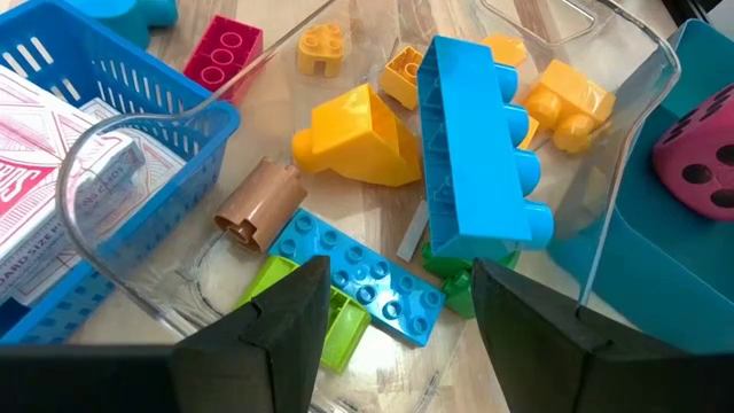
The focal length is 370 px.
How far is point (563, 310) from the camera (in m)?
0.07
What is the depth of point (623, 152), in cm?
21.8
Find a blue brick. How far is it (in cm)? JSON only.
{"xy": [401, 299], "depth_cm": 20.2}
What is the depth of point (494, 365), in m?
0.09
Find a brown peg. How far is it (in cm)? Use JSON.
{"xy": [258, 208], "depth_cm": 18.4}
